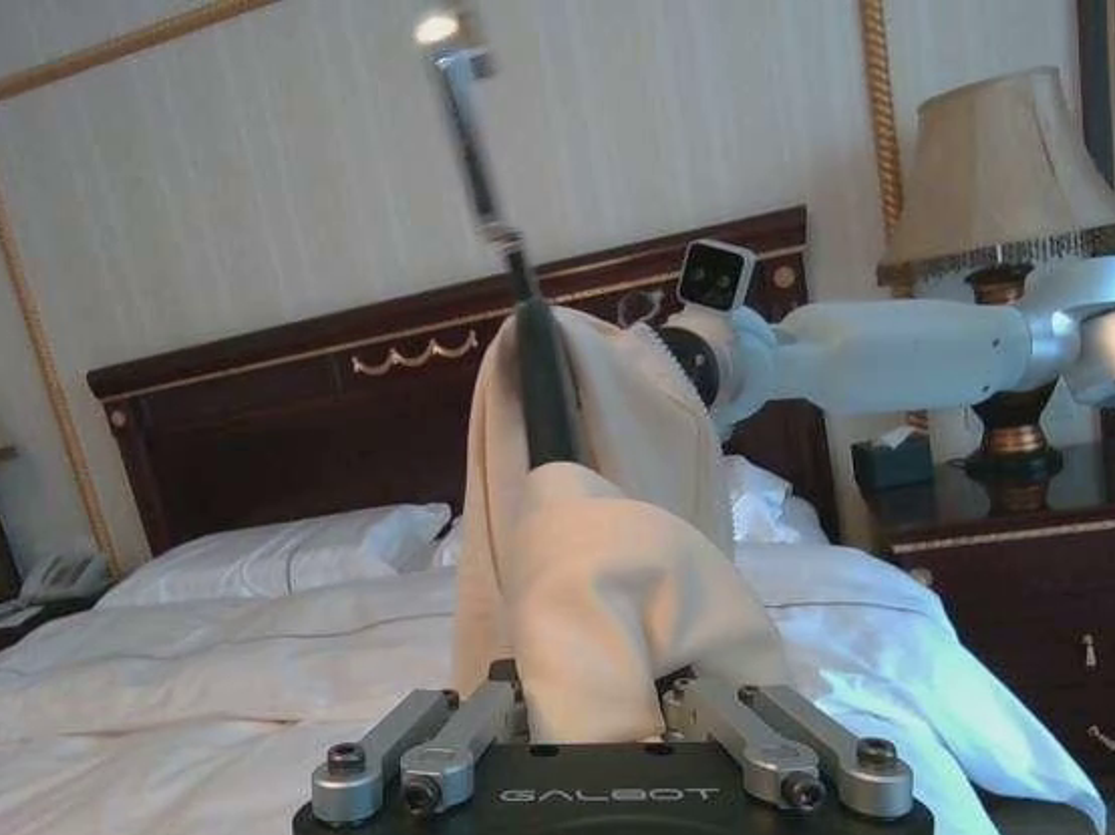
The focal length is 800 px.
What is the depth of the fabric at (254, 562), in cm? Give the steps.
Physical size ~ 79.8 cm
Opposite edges: (114, 586), (436, 533)
Apparent size = sqrt((436 - 114)**2 + (586 - 533)**2) = 326 px
Distance = focal length * physical size / apparent size = 800 * 79.8 / 326 = 195.8 cm
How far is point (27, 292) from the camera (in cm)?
228.1
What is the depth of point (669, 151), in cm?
181.4
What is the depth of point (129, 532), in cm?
239.9
